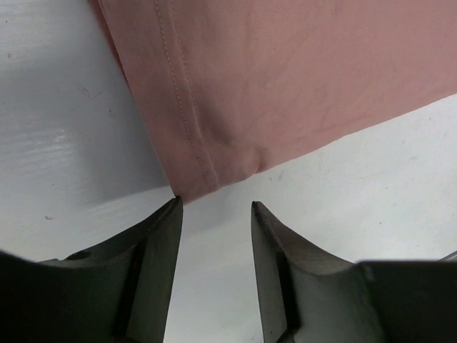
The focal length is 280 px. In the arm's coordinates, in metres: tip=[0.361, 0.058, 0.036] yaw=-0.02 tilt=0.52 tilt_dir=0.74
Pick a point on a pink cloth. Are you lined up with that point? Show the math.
Pink cloth: at (243, 85)
Where the gripper would land: (207, 191)
Error right in the picture ≈ 0.025 m
Error up in the picture ≈ 0.056 m
Picture right, in the arm's axes = (cos(yaw), sin(yaw)) = (cos(-0.02), sin(-0.02)) = (1.000, -0.020)
Picture up, in the arm's axes = (-sin(yaw), cos(yaw)) = (0.020, 1.000)
Move = error right × picture right + error up × picture up = 0.025 × (1.000, -0.020) + 0.056 × (0.020, 1.000) = (0.026, 0.056) m
New position = tip + move = (0.361, 0.058) + (0.026, 0.056) = (0.387, 0.114) m
Length of the move = √(0.026² + 0.056²) = 0.062 m
Lined up (within 0.02 m)? 0.062 ≥ 0.02, so no
